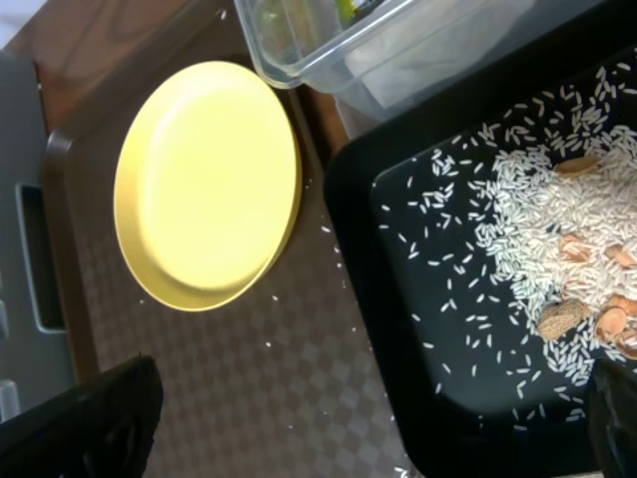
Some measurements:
### Where the yellow plate at pixel [207, 179] is the reference, is the black tray at pixel [465, 442] right or left of it in the photo?
Options: right | left
right

### To get the black tray at pixel [465, 442] onto the yellow plate at pixel [207, 179], is the required image direction down or up?
Options: up | down
up

### Would the gripper fingertips undershoot the black tray at pixel [465, 442] given a forward move of 8 centimetres?
Options: Yes | No
Yes

